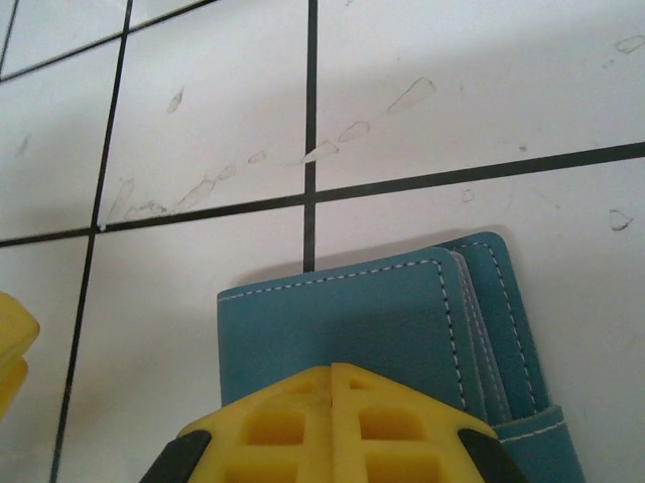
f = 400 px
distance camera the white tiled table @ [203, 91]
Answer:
about 160 mm
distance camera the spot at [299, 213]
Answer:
about 129 mm
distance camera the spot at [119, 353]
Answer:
about 144 mm
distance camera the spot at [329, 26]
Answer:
about 143 mm
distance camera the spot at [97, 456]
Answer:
about 137 mm
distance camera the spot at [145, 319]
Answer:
about 143 mm
